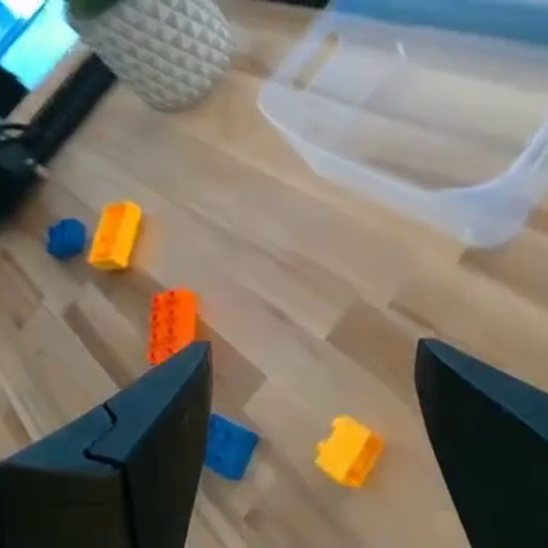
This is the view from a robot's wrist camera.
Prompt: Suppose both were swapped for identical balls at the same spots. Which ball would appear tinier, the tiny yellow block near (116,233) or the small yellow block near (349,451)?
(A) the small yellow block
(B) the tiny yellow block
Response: (B)

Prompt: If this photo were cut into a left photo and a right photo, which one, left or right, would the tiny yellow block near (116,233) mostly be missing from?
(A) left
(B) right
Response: (B)

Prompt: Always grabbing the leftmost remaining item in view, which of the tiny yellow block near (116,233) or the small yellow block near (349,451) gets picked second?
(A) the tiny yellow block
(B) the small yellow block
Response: (B)

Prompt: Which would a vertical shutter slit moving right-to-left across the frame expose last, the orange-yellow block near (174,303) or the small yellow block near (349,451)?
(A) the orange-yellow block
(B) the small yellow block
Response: (A)

